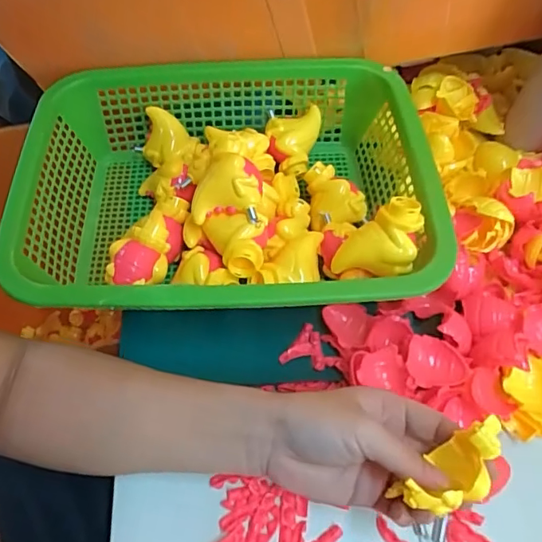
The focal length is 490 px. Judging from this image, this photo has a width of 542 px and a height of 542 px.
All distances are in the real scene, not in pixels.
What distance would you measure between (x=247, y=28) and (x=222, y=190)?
0.172 meters

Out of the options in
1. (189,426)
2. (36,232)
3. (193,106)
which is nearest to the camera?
(189,426)

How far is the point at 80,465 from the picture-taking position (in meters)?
0.345

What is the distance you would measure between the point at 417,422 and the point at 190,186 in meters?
0.269

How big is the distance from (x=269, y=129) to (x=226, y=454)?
0.313 m

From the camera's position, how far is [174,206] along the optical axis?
1.424 feet

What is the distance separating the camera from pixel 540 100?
0.465 meters

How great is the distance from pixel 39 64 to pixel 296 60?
268 millimetres

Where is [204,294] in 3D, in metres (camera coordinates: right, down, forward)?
(-0.048, 0.016, 0.344)

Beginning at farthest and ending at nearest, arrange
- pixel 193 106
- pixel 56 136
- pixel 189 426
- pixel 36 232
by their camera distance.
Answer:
pixel 193 106
pixel 56 136
pixel 36 232
pixel 189 426

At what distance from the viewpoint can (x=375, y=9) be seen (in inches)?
18.52

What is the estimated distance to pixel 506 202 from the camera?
0.451 meters

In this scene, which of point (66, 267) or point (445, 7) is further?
point (445, 7)

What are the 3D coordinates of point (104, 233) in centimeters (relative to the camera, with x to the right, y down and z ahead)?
(-16.4, -3.7, 46.6)

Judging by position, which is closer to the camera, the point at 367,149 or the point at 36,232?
the point at 36,232

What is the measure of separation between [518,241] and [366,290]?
0.193m

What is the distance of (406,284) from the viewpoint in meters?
0.356

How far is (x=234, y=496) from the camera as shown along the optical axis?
1.171 ft

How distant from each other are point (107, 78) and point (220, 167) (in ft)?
0.599

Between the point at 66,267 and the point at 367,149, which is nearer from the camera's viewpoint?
the point at 66,267

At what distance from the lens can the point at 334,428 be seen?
11.71 inches

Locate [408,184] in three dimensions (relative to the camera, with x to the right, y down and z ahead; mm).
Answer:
(117, -76, 429)

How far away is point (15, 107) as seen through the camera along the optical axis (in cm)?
94.2
